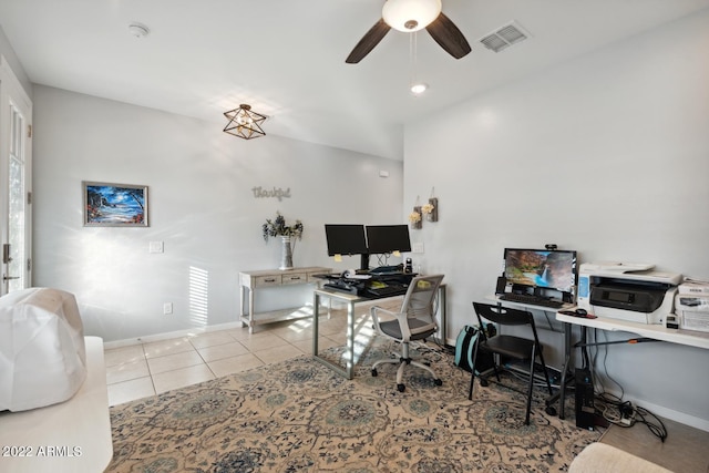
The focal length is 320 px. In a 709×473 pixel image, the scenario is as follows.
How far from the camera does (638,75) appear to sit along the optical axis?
2.47 meters

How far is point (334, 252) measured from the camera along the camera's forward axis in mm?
3199

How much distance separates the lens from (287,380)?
2898mm

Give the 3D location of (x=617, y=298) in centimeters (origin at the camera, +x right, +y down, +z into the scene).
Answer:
(178, 42, 219)

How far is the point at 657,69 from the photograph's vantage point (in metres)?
2.40

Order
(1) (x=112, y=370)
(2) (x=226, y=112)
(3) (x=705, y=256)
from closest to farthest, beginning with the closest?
(3) (x=705, y=256) → (1) (x=112, y=370) → (2) (x=226, y=112)

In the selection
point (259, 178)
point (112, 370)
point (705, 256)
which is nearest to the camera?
point (705, 256)

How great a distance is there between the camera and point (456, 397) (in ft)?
8.52

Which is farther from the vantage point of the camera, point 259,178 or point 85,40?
point 259,178

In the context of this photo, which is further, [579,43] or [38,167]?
[38,167]

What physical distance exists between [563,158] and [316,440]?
9.80ft

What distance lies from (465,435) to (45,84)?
4896 millimetres

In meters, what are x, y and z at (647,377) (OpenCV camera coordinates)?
(2.20, 1.06, 2.44)

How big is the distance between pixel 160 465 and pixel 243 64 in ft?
9.82

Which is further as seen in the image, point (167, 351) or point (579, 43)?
point (167, 351)

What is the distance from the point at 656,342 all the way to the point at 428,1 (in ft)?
9.32

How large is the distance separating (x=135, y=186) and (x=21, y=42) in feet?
4.99

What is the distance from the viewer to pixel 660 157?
2.38 m

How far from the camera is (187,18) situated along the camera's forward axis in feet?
7.36

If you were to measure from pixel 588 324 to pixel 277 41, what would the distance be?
3.05m

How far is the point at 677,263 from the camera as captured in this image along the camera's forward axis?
230 centimetres

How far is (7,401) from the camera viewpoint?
3.37ft

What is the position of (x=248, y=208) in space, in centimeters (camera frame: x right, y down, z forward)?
(-149, -39, 457)
